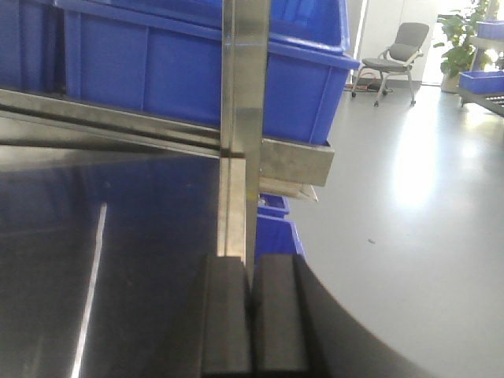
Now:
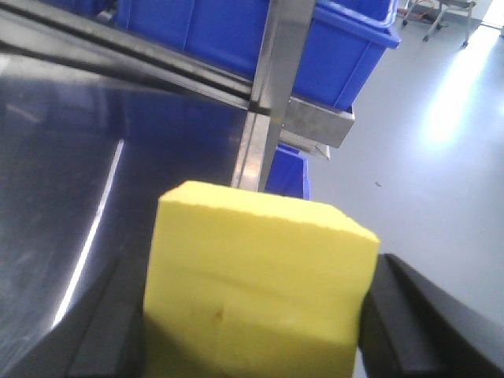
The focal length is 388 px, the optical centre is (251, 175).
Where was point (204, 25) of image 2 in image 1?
[159, 82]
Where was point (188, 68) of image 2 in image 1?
[150, 129]
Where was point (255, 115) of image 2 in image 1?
[229, 159]
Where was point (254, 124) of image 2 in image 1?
[230, 168]
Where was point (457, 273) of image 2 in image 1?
[480, 318]
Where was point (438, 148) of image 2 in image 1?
[418, 196]
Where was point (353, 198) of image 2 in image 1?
[350, 259]
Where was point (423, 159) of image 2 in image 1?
[407, 209]
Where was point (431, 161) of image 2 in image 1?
[416, 209]
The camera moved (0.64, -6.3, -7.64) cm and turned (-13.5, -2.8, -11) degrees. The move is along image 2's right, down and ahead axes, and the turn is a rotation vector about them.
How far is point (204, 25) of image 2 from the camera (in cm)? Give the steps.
Same point in image 1: (159, 82)
Lens distortion: small
With the camera's turn undone = (159, 82) rotated by (13.5, 2.8, 11) degrees = (201, -37)
Disparity in y = -37 - 25 = -62 px
Pixels from centre = -37 - 175 = -212 px
Depth = (focal length × move down - pixels from centre × move ahead) / disparity = (388 × (-6.3) - (-212) × (-7.64)) / (-62) = (-2444.4 - 1619.68) / (-62) = -4064.08 / (-62) = 65.5 cm
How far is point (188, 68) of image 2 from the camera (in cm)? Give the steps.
Same point in image 1: (150, 129)
Lens distortion: small
With the camera's turn undone = (150, 129) rotated by (13.5, 2.8, 11) degrees = (184, 15)
Disparity in y = 15 - 68 = -53 px
Pixels from centre = 15 - 175 = -160 px
Depth = (focal length × move down - pixels from centre × move ahead) / disparity = (388 × (-6.3) - (-160) × (-7.64)) / (-53) = (-2444.4 - 1222.4) / (-53) = -3666.8 / (-53) = 69.2 cm
